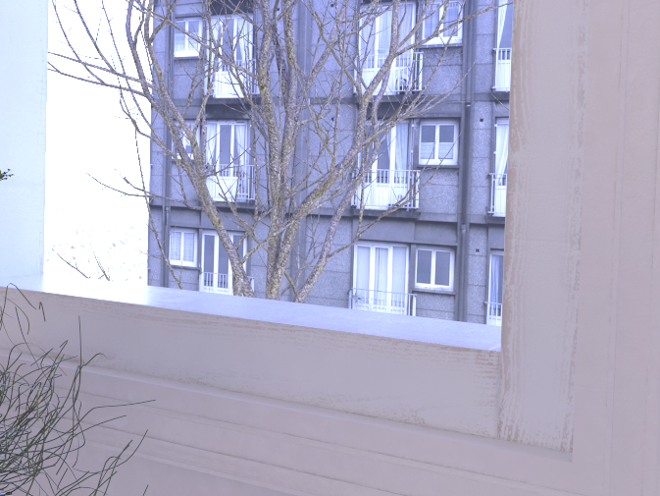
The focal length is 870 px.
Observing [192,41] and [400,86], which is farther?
[192,41]

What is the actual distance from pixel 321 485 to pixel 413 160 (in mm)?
3701

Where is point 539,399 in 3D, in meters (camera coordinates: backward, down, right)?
(-1.06, 0.18, 0.26)

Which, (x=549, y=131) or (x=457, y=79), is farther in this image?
(x=457, y=79)

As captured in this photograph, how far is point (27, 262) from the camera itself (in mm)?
1723

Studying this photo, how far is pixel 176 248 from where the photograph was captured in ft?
18.6

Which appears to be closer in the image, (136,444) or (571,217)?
(571,217)

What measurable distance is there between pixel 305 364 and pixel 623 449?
450 mm

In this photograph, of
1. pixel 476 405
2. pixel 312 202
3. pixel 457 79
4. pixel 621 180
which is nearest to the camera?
pixel 621 180

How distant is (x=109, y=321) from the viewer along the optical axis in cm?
142

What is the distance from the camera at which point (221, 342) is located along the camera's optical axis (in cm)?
131

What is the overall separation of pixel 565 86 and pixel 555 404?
1.25ft

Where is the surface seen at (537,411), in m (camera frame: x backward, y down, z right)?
(-1.06, 0.20, 0.25)

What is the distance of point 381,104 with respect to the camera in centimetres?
484

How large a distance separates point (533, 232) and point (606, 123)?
0.53 ft

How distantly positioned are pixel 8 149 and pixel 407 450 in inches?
39.2

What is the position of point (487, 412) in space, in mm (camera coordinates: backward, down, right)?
(-1096, 205, 198)

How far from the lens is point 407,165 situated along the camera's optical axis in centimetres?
478

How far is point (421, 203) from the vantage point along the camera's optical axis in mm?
4749

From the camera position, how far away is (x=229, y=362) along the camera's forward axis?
130 cm

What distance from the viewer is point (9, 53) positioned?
1.65 meters

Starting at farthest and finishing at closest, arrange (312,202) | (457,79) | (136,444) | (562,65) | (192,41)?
(192,41)
(457,79)
(312,202)
(136,444)
(562,65)

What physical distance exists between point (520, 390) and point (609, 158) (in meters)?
0.31
